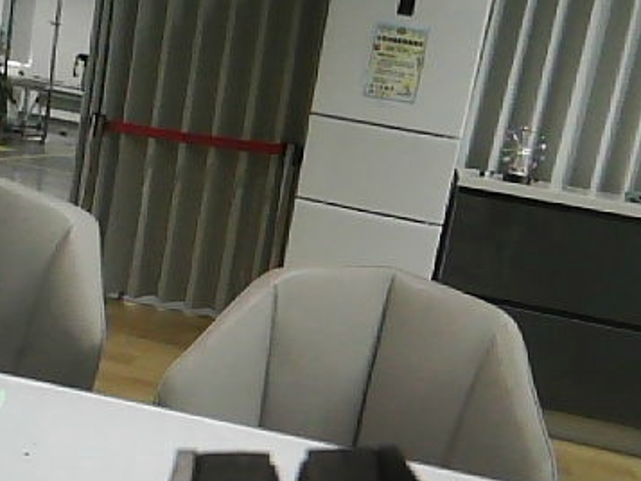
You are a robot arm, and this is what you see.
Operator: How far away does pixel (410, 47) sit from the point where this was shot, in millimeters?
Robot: 3145 mm or so.
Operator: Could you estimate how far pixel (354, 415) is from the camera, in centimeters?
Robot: The camera is 110.6 cm from pixel (354, 415).
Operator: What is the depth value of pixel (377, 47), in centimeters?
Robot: Looks like 316.7 cm.
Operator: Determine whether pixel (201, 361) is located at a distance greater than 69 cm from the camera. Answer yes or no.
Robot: Yes.
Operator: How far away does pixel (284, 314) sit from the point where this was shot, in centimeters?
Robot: I'd estimate 111.7 cm.
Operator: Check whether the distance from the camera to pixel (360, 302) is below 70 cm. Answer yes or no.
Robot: No.
